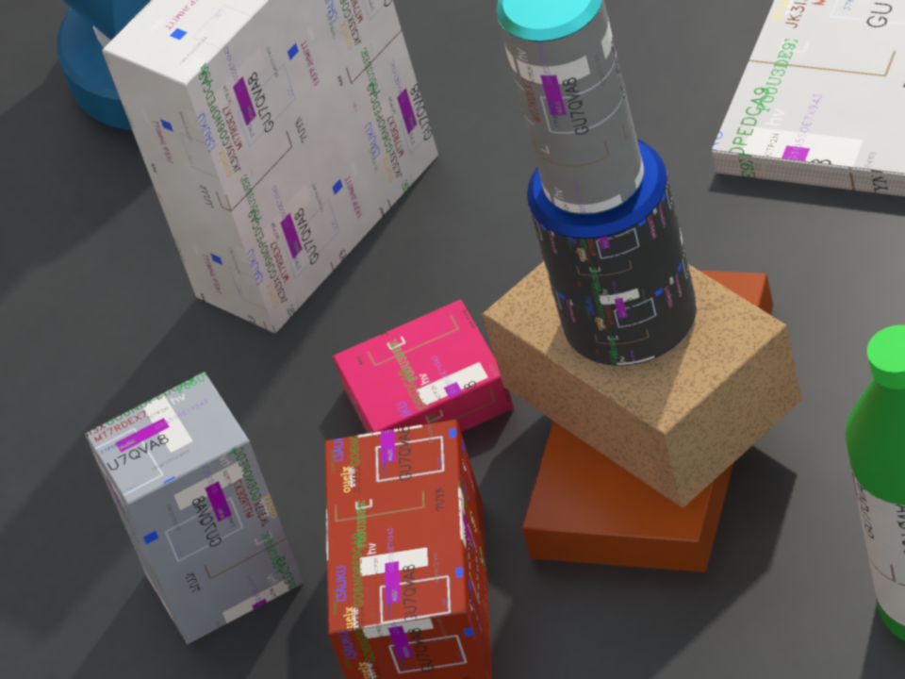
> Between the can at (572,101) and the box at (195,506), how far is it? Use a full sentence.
The box at (195,506) and the can at (572,101) sit about 0.31 m from each other.
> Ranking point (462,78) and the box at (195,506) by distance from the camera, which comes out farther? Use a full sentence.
From the camera's viewpoint, the farther of point (462,78) and the box at (195,506) is point (462,78).
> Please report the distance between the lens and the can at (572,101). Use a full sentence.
The depth of the can at (572,101) is 1.84 m.
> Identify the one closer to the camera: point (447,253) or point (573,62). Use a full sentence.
Of point (447,253) and point (573,62), nearest the camera position is point (573,62).
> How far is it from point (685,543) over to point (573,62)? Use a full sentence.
In the real scene, point (685,543) and point (573,62) are separated by 0.30 m, point to point.
